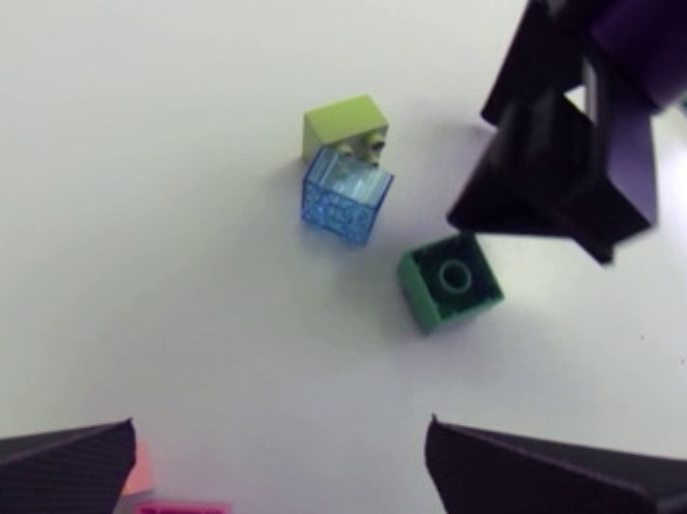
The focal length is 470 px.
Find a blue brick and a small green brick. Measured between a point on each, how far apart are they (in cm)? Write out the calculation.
Blue brick: pixel (346, 184), depth ~ 17.1 cm
Small green brick: pixel (447, 278), depth ~ 17.6 cm
Offset across the image ~ 5.4 cm
Depth offset = 17.6 - 17.1 = 0.5 cm
Total distance = sqrt(offset across the image**2 + depth offset**2) = sqrt(5.4**2 + 0.5**2) = 5.4 cm
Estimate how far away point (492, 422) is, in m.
0.17
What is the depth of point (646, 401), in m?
0.17
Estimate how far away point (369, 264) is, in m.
0.20
